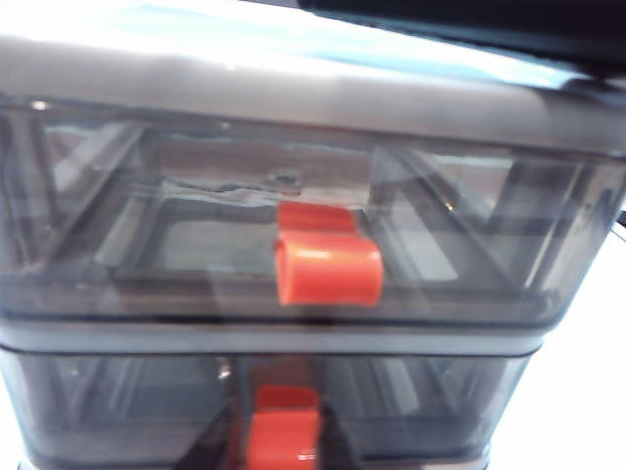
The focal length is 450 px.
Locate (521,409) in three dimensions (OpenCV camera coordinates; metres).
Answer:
(0.103, 0.086, 0.221)

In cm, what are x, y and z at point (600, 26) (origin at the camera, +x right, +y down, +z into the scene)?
(4.3, -3.1, 6.7)

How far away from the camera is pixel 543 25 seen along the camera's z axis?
2.83 inches

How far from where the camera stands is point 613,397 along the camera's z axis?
0.235 m

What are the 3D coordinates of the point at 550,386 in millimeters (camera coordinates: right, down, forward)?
(126, 80, 237)

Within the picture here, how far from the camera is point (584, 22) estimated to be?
0.068 m

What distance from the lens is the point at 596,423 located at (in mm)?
217

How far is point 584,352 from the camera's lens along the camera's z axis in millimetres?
266

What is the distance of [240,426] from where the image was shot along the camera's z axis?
0.097 m

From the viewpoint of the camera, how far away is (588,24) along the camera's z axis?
0.068 meters

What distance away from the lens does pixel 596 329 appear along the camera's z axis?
11.41 inches

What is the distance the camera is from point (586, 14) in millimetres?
67
